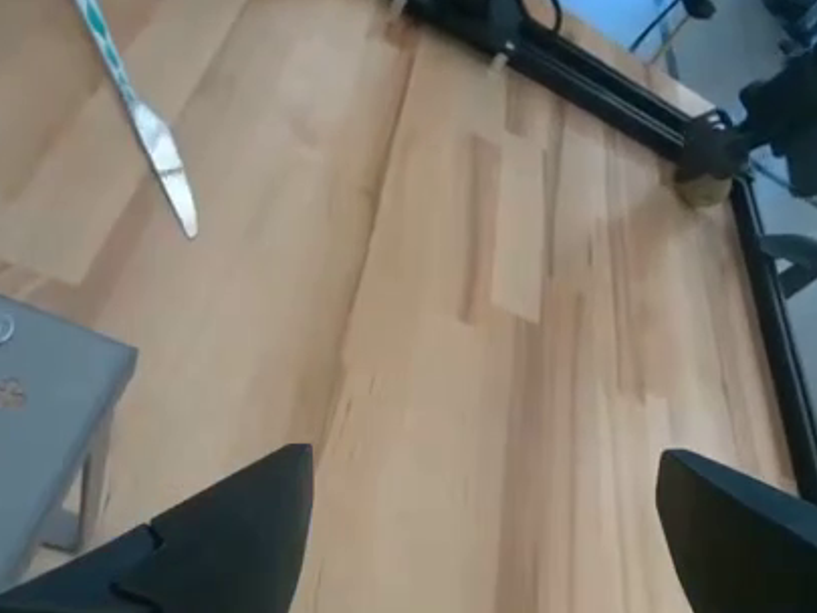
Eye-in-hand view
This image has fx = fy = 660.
What move in the plane normal to the approach direction makes the tool tip face the knife head-on (cm)?

18.7 left; 5.1 up

If we only count the gripper's forward direction, how far is the knife from the fingertips (cm)?

32.4

